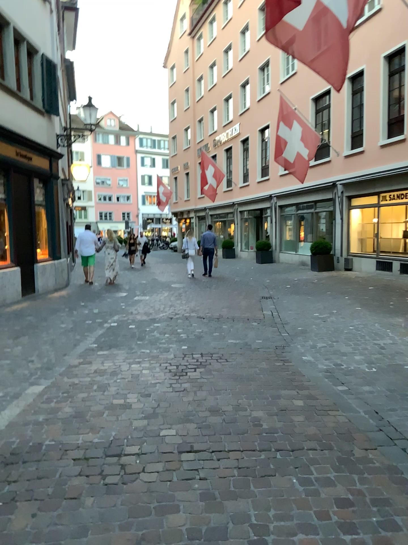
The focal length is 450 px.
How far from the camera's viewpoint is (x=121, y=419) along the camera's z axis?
11.1ft

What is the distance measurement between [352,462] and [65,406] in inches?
87.1

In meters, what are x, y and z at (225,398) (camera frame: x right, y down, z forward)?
(0.18, 1.09, 3.78)

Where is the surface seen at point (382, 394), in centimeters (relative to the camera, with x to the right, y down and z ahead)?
(152, 108, 385)

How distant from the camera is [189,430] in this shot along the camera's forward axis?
10.4 feet

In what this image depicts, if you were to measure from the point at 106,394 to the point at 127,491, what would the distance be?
1.57m

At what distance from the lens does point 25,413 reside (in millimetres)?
3570

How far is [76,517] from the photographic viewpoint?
2211 millimetres

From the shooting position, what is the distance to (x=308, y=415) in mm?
3410

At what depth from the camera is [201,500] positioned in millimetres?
2299

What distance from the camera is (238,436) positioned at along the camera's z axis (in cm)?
305

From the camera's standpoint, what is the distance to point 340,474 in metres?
2.55

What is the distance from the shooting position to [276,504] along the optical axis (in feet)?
7.43

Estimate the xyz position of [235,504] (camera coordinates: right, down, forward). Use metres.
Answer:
(0.16, 1.19, 2.26)
